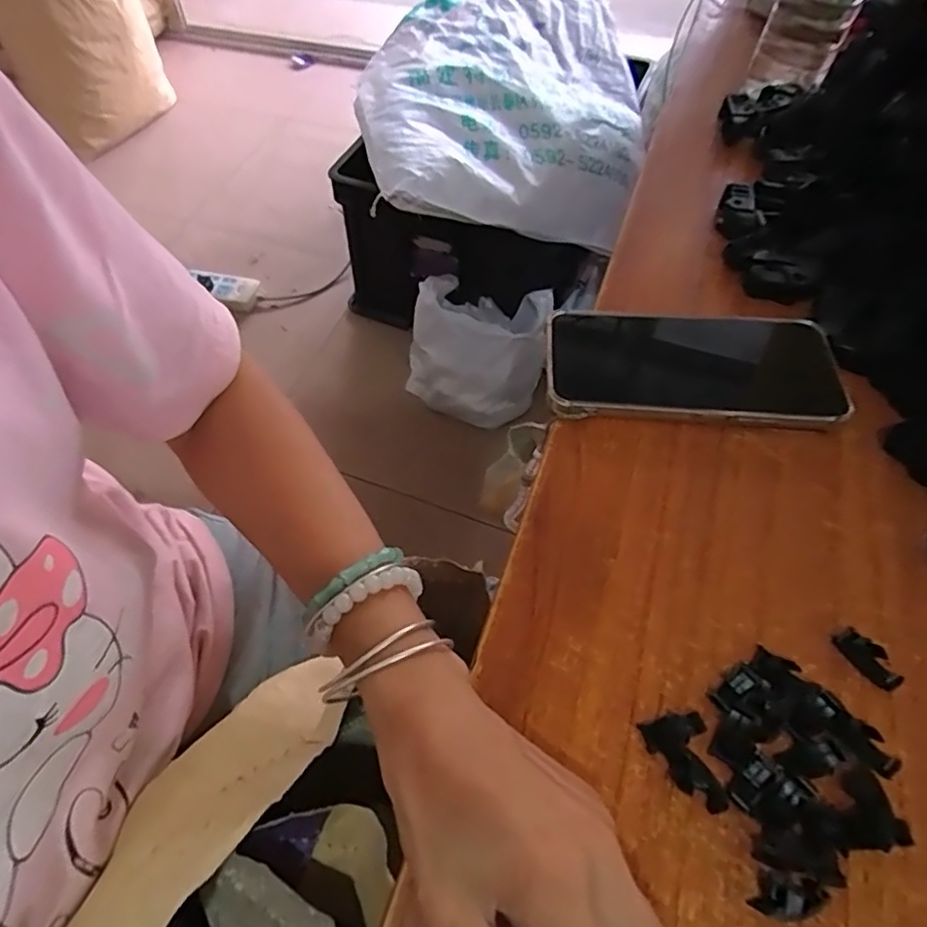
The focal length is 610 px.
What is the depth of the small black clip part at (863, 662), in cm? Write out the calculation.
Opposite edges: (840, 630), (899, 687)
True span ≈ 3.6 cm
Span in the image = √((899 − 840)² + (687 − 630)²) = 82 px
Depth = focal length × true span ÷ span in the image = 610 × 3.6 ÷ 82 = 26.8 cm
